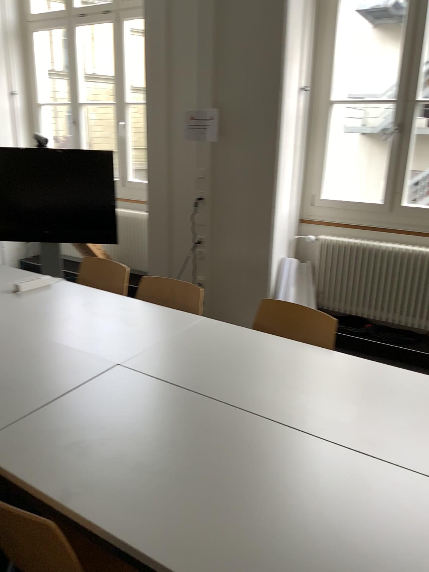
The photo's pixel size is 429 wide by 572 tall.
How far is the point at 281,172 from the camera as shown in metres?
3.52

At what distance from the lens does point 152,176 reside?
12.9 feet

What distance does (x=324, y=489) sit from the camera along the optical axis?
1199 millimetres

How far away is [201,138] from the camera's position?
354 cm

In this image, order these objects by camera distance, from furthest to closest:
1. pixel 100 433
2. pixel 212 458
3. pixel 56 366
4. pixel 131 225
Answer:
pixel 131 225 → pixel 56 366 → pixel 100 433 → pixel 212 458

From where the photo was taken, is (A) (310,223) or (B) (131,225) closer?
(A) (310,223)

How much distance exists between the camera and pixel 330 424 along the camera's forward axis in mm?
1463

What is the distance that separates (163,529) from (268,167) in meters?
2.79

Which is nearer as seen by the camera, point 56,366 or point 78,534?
point 78,534

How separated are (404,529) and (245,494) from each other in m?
0.37

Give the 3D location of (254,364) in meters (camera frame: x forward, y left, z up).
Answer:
(1.85, -0.16, -0.33)

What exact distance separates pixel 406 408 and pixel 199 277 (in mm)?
2530

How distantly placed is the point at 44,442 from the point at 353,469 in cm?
86

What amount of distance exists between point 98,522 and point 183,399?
0.55m

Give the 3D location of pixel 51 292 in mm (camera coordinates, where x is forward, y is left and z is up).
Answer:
(2574, 877, -70)

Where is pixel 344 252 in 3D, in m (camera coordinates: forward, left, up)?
(3.71, -1.02, 0.21)

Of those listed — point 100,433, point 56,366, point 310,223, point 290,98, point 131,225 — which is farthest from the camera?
point 131,225

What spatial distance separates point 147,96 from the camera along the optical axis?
12.6 ft

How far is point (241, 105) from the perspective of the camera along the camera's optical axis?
11.4 ft

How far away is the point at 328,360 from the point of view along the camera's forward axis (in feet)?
6.19

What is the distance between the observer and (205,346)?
199 cm

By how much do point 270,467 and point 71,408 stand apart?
653 mm
